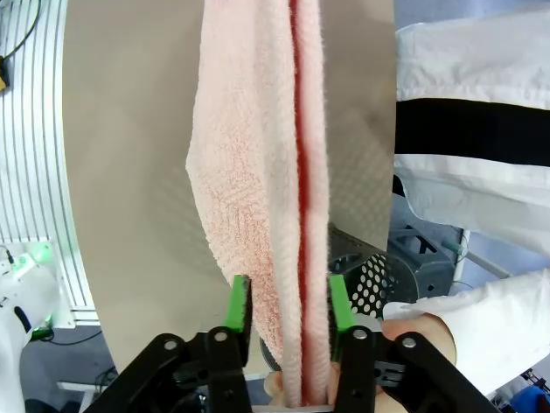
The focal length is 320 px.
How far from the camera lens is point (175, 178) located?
503mm

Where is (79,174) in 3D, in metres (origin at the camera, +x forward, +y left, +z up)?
(0.465, 0.333, 0.056)

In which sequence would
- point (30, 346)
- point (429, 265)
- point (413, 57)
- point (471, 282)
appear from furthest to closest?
point (471, 282) > point (30, 346) > point (429, 265) > point (413, 57)

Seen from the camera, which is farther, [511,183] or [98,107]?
[98,107]

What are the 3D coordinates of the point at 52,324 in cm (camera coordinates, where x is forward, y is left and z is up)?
(63.4, 57.6, -30.1)

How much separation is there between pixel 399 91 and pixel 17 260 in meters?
0.914

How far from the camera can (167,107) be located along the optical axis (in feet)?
1.545

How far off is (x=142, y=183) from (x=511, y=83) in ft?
1.869

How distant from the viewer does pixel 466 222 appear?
47.9 centimetres

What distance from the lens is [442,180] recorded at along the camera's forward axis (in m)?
0.477

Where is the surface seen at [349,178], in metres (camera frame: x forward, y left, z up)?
(0.567, -0.136, 0.051)

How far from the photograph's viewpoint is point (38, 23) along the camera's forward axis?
0.476 m

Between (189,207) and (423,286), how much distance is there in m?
1.152

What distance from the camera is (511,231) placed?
37.5cm

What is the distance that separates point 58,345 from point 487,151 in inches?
86.09

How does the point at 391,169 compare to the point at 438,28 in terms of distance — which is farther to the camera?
the point at 391,169

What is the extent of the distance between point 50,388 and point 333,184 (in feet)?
7.690

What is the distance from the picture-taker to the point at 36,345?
1.452 metres

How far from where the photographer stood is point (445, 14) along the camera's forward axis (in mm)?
1383

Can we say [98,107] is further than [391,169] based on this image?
No

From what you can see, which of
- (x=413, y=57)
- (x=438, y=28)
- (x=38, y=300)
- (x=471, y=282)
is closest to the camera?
(x=438, y=28)

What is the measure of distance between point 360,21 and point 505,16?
0.269 m

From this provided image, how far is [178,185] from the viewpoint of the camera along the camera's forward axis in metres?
0.507
